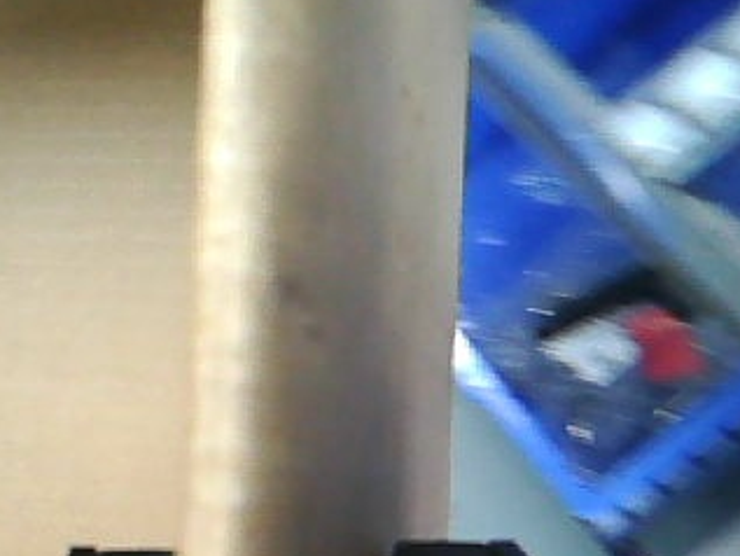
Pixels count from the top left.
Q: Tell me which of the point at [31, 24] and the point at [241, 316] sits nearer to the lens.
A: Depth-wise, of the point at [31, 24] and the point at [241, 316], the nearer is the point at [241, 316].
Q: At what distance from the camera does the point at [3, 209] appear in cm? A rough figure will do.
A: From the viewpoint of this photo, the point at [3, 209] is 34 cm away.
Q: Guess how far the point at [283, 162] is from the lens. Use cm. A rough figure will do.
A: In camera coordinates, the point at [283, 162] has a depth of 9 cm.
Q: Which one's nearer, the point at [309, 75] or the point at [169, 393]?
A: In this photo, of the point at [309, 75] and the point at [169, 393], the one closer to the camera is the point at [309, 75].
Q: Please report the distance between the lens and the point at [68, 10]. Use cm. A rough figure will do.
A: The point at [68, 10] is at a depth of 33 cm.
Q: How far from the point at [68, 10] is the point at [241, 316] in cm? A rough figure will do.
A: Going straight from the point at [241, 316] to the point at [68, 10] covers 27 cm.
